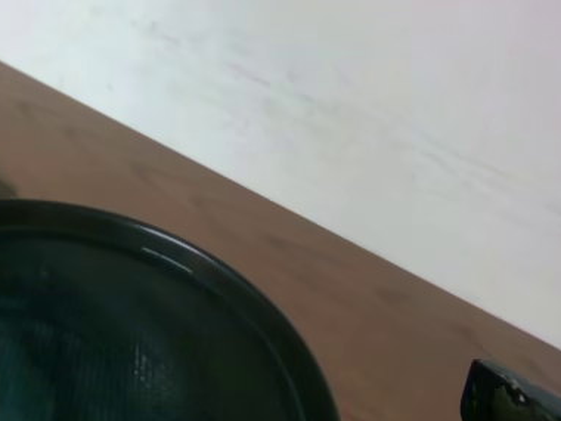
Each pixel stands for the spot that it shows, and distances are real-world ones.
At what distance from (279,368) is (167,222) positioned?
21.1 centimetres

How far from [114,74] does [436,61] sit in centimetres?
43.1

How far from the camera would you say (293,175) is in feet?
2.10

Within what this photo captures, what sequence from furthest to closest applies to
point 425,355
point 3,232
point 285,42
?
1. point 285,42
2. point 425,355
3. point 3,232

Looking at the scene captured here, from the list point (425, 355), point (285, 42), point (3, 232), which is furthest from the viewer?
point (285, 42)

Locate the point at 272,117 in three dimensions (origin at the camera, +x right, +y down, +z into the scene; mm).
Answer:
(-13, -120, 628)

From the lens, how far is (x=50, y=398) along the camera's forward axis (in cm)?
26.4

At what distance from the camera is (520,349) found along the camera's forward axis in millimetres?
561

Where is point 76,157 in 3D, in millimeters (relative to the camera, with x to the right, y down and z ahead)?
(-244, -64, 547)

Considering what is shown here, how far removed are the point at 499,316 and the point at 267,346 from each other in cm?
35.4

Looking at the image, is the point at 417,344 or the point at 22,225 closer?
the point at 22,225

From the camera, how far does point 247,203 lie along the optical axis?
0.62 m

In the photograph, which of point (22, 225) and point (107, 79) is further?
point (107, 79)

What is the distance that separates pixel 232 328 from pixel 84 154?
1.032 feet

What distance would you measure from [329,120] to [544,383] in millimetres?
366

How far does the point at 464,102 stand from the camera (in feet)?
1.83

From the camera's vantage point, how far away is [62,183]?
484 mm

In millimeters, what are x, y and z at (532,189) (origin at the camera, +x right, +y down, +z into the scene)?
(272, -22, 562)

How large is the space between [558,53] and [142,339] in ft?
1.60

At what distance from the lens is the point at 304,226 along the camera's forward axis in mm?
623

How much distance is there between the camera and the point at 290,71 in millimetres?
606

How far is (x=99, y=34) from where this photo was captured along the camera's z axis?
671mm
